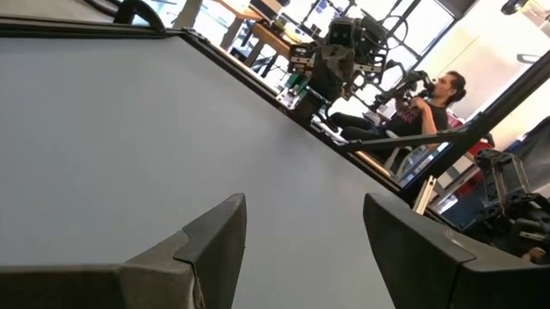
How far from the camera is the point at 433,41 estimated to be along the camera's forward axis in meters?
3.470

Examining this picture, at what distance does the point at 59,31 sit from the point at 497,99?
906mm

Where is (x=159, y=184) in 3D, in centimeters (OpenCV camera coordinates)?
(-12.3, 3.2, 30.3)

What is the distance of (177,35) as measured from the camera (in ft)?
2.443

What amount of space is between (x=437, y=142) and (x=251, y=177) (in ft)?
1.852

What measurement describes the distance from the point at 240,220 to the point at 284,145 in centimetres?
51.4

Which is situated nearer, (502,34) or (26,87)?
(26,87)

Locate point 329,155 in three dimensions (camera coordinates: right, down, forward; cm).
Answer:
(14.0, 0.4, 73.8)

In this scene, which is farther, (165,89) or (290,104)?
(290,104)

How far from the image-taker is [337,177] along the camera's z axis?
25.91 inches

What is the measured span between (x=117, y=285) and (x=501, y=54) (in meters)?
4.292

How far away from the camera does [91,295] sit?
36 millimetres

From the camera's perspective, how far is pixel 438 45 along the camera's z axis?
11.333ft

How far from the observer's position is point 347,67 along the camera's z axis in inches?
20.63

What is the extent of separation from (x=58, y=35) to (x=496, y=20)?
4181mm

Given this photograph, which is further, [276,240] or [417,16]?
[417,16]

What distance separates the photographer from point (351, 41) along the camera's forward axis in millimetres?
550

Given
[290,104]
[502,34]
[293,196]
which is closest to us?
[293,196]

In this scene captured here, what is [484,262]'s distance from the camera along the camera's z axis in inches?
2.25

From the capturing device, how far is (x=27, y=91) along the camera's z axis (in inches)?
11.50

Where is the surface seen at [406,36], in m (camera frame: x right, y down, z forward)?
(1.668, -1.499, 3.579)

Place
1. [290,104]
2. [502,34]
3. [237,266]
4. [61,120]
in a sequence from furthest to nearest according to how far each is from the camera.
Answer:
[502,34] > [290,104] > [61,120] > [237,266]

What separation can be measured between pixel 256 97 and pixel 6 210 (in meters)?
0.600
